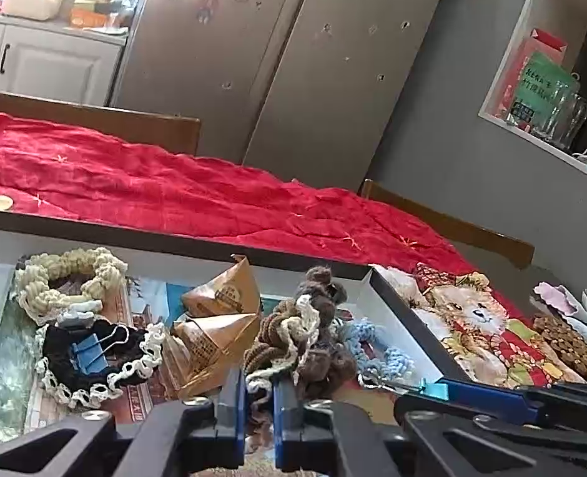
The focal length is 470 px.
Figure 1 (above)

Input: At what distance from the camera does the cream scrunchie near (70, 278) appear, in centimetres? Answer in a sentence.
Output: The camera is 26.9 centimeters from the cream scrunchie near (70, 278).
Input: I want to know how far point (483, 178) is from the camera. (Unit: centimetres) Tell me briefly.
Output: Around 128.6 centimeters.
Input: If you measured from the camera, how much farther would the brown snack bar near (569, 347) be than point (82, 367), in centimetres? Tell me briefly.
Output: Close to 36.9 centimeters.
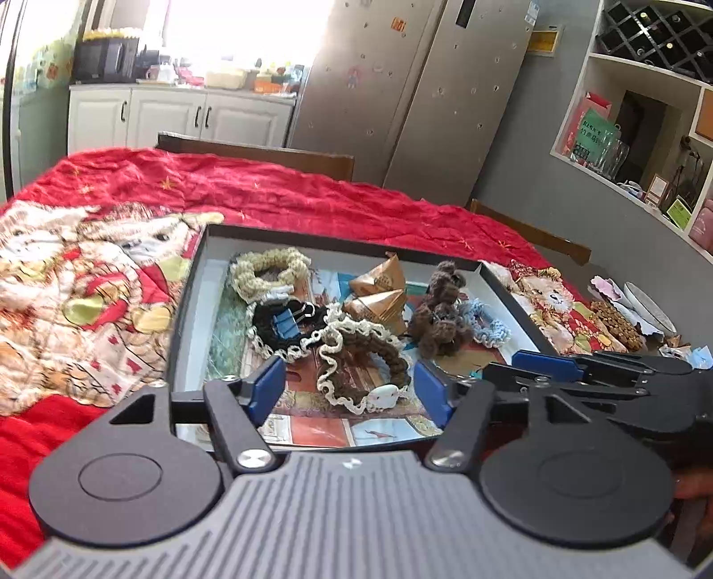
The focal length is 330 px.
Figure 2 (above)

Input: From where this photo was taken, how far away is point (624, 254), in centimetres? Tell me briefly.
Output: Approximately 80.5 centimeters.
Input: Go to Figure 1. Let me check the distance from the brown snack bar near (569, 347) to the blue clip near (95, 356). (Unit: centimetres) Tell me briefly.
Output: Best guess: 62.6 centimeters.
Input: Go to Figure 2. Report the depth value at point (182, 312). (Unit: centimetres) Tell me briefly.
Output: Somewhere near 19.5 centimeters.
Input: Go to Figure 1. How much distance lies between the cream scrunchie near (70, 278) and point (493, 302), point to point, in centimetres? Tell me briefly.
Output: Estimated: 49.5 centimeters.
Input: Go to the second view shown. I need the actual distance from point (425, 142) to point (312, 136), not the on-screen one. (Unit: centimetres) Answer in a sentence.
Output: It comes to 50.3 centimeters.
